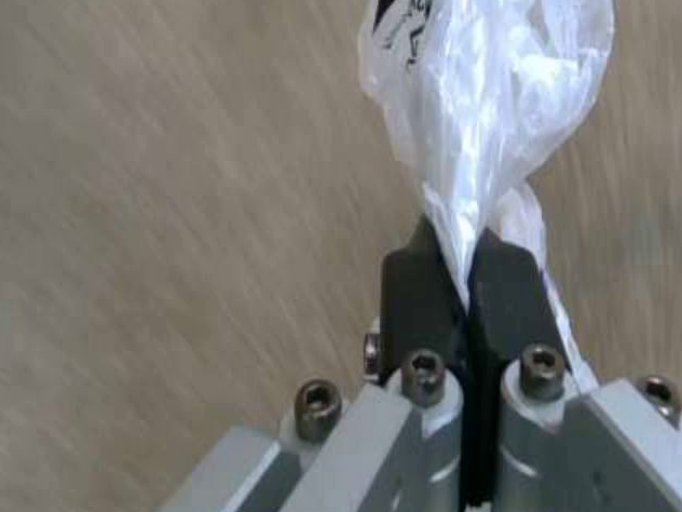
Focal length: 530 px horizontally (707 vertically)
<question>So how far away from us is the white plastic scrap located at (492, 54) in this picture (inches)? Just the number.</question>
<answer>4.6</answer>
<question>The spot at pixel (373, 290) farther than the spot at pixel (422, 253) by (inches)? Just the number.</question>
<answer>2.8</answer>
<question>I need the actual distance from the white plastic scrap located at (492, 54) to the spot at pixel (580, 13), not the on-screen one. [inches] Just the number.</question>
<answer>1.0</answer>
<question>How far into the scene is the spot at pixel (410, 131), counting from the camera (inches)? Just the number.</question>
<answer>4.9</answer>
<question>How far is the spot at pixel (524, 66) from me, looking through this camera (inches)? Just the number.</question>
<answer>4.6</answer>
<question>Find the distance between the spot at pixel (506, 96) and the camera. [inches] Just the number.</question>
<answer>4.6</answer>
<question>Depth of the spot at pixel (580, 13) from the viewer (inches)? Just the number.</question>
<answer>4.7</answer>
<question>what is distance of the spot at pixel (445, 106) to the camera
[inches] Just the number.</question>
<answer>4.5</answer>
